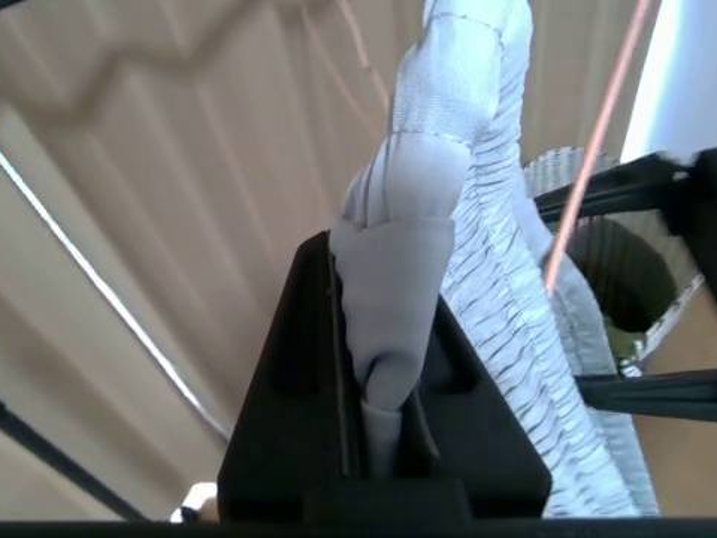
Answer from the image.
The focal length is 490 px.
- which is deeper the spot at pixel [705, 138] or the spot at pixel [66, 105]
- the spot at pixel [705, 138]
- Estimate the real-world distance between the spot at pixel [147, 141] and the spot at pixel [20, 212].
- 19.5 cm
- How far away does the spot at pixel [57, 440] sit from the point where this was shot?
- 85.2 cm
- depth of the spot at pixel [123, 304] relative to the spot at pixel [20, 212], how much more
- 14.8 cm
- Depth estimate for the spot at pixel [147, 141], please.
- 67.5 cm
